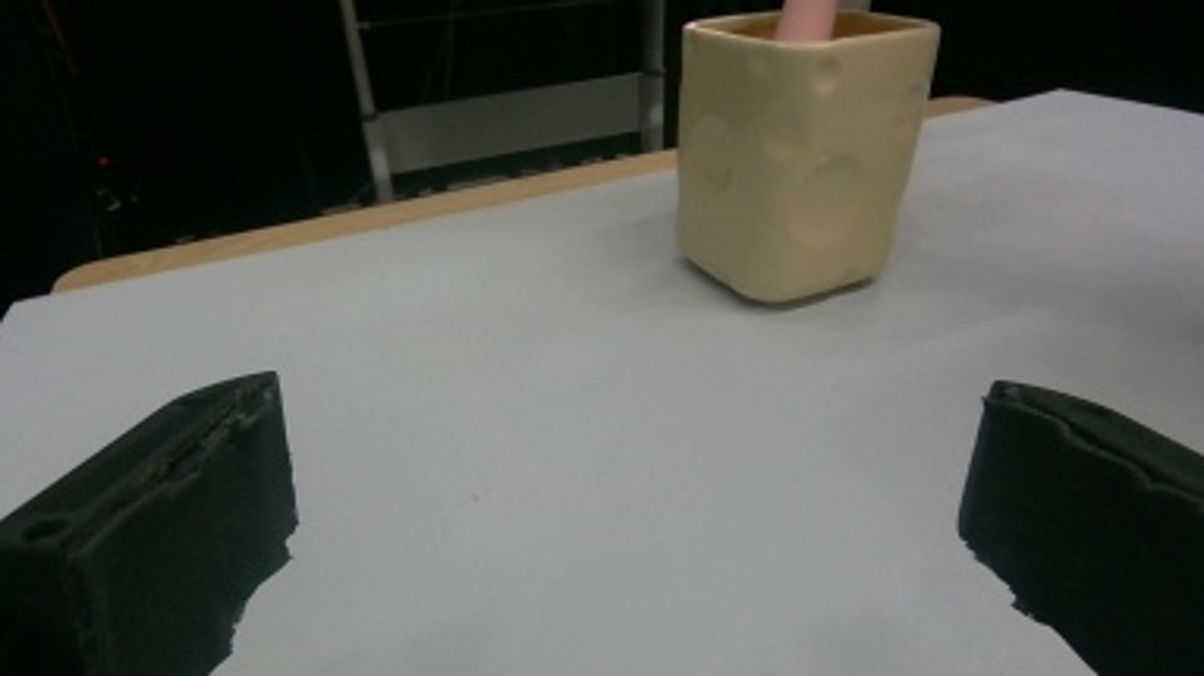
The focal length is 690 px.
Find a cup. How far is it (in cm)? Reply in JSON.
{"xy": [803, 155], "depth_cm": 26.5}
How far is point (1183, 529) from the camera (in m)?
0.062
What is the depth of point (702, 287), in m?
0.331
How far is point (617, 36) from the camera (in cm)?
176.9
